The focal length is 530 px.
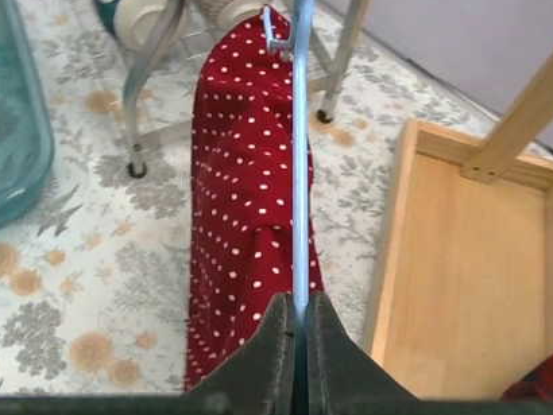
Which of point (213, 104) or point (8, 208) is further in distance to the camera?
point (8, 208)

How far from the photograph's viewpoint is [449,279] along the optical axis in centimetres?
63.4

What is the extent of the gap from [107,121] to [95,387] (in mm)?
331

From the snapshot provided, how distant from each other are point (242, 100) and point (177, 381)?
34.4cm

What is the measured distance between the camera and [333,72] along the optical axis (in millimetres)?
660

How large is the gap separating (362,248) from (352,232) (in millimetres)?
24

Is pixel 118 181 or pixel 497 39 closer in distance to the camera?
pixel 118 181

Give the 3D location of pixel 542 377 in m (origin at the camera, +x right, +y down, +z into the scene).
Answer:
(0.260, 0.166, 0.492)

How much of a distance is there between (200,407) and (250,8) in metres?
0.702

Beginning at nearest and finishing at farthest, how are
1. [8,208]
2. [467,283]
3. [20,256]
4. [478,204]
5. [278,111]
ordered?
[278,111] → [8,208] → [20,256] → [467,283] → [478,204]

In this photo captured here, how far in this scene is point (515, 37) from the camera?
28.27 inches

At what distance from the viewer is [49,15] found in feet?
2.515

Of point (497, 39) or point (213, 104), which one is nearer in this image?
point (213, 104)

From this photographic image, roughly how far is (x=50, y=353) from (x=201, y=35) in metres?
0.480

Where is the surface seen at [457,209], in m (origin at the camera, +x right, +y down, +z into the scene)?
(0.240, 0.003, 0.687)

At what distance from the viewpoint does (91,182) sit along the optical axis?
64.3 cm

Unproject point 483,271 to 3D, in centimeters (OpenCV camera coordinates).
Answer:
(25.9, 8.0, 64.5)

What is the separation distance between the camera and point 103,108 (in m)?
0.699

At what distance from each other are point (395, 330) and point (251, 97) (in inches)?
15.00

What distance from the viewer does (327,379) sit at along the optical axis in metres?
0.083

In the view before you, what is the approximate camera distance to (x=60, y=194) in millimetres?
629

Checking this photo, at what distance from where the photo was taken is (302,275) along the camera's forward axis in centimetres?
13.5

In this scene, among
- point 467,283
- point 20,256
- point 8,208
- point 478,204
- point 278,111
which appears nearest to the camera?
point 278,111
